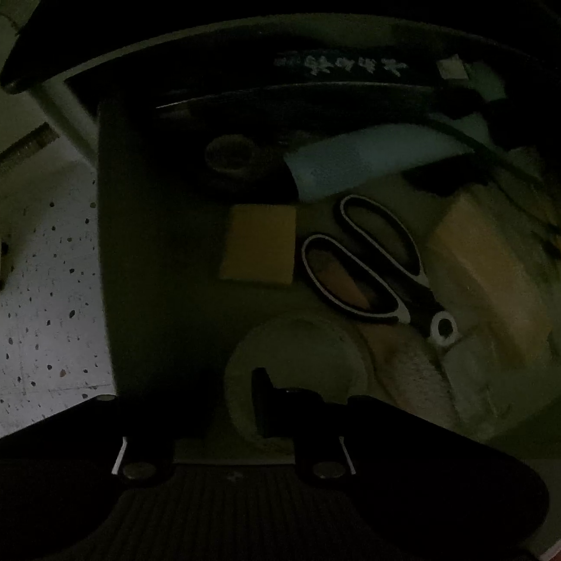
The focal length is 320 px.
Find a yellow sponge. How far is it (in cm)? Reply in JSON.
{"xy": [260, 243], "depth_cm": 19.7}
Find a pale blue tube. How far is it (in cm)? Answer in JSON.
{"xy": [370, 162], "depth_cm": 18.4}
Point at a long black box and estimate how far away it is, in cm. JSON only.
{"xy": [339, 69], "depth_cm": 16.0}
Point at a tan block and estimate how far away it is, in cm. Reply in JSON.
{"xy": [490, 276], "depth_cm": 17.1}
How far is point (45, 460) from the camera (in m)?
0.058
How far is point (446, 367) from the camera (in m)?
0.178
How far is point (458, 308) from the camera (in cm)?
18.4
